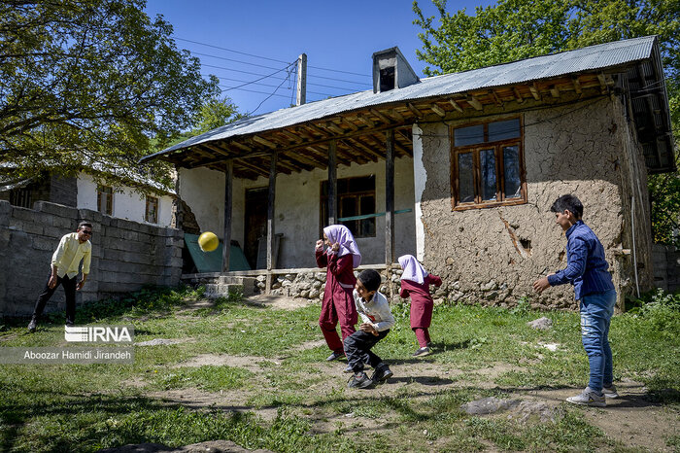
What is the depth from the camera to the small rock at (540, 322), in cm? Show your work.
Edges: (527, 323), (552, 323)
Physical size across the line of sight ≈ 34.9 cm
Size in the image = 552 − 527 = 25 px
Focal length ≈ 500 px
Distance = focal length × physical size / size in the image = 500 × 34.9 / 25 = 698.0 cm
